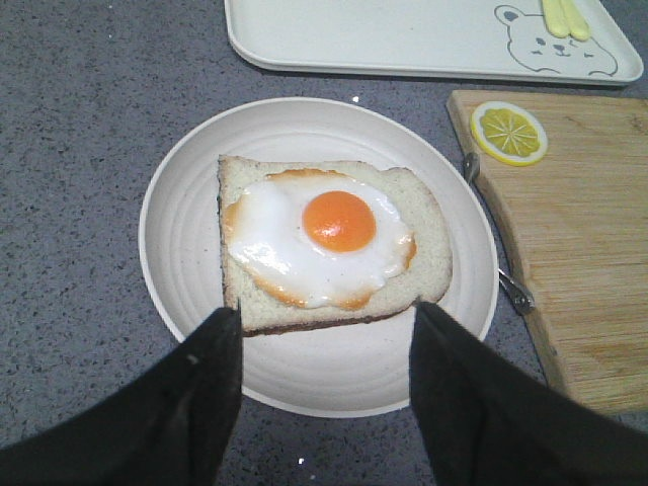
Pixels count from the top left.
What distance is the surface at (429, 282) from the camera at? I need it in cm. approximately 28.0 cm
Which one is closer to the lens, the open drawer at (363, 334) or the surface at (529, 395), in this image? not in this picture
Can you see a round white plate? yes
Find the depth of the surface at (631, 216). I need it in cm. approximately 34.4 cm
